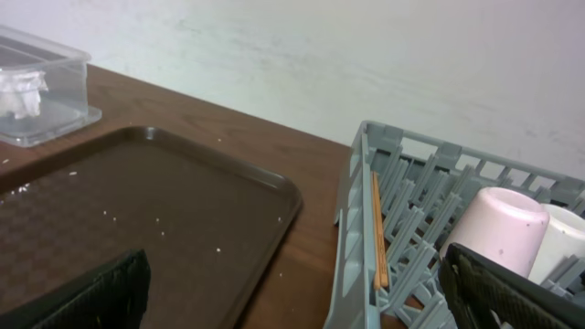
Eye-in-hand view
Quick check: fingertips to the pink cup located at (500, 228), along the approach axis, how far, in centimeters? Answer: About 14.0cm, forward only.
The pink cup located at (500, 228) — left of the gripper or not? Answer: no
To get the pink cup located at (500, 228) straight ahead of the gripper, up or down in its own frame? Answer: Go down.
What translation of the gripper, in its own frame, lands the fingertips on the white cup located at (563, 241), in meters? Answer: It's 0.273m right, 0.123m down and 0.165m forward.
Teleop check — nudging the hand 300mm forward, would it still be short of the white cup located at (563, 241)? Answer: no
